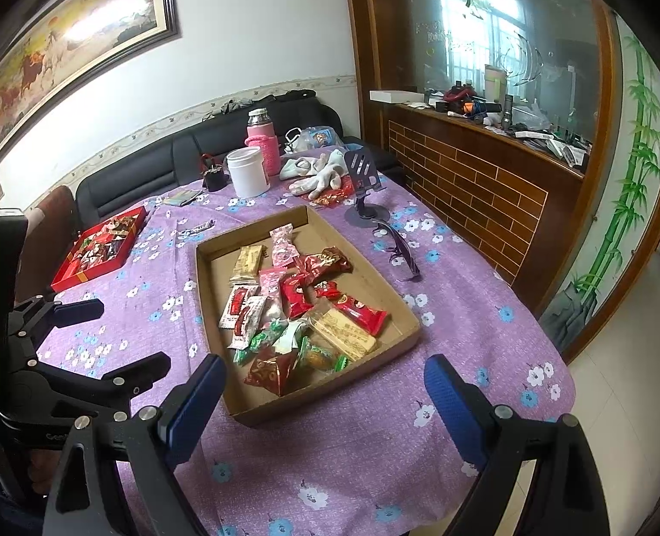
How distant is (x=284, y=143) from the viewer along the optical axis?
1.459 meters

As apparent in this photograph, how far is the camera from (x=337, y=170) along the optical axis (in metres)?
0.568

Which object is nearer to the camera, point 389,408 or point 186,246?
point 389,408

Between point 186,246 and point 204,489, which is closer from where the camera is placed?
point 204,489

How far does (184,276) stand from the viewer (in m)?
0.388

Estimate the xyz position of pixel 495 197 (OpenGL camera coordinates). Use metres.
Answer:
(0.600, 0.265, -0.801)

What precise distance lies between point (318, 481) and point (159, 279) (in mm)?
413

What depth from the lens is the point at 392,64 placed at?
1.165 meters

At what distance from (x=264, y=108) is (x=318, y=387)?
0.647 metres

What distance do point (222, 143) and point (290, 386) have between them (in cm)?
155.0

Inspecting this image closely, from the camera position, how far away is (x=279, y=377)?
0.741ft

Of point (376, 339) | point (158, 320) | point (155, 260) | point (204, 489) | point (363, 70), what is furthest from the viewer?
point (363, 70)

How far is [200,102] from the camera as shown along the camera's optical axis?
134.2 centimetres

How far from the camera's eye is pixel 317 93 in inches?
62.39

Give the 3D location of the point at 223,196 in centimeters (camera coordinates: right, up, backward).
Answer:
(-26.8, 18.4, -61.4)

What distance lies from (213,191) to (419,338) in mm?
637

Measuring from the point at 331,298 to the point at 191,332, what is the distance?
0.626 ft

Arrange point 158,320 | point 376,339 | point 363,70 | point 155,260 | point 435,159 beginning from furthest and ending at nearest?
1. point 363,70
2. point 435,159
3. point 155,260
4. point 158,320
5. point 376,339

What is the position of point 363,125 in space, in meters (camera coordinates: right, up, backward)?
(0.236, 0.987, -1.626)

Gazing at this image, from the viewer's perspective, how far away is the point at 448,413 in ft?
0.264

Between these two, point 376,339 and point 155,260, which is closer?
point 376,339

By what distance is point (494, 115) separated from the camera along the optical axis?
771mm

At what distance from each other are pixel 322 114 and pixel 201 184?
3.726 feet
